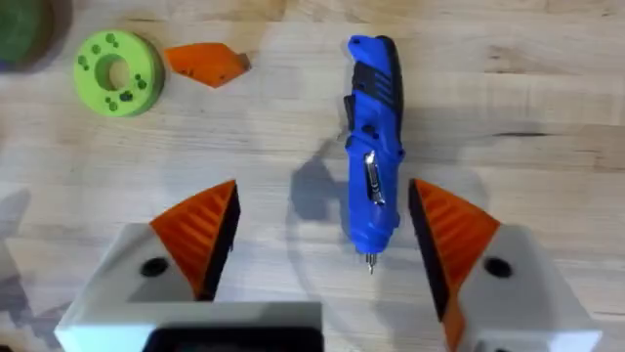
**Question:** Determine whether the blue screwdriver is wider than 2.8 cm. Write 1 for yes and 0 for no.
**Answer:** 1

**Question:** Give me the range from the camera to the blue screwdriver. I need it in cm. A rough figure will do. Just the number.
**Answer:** 32

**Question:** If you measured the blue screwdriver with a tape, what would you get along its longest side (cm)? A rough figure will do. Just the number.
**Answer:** 20

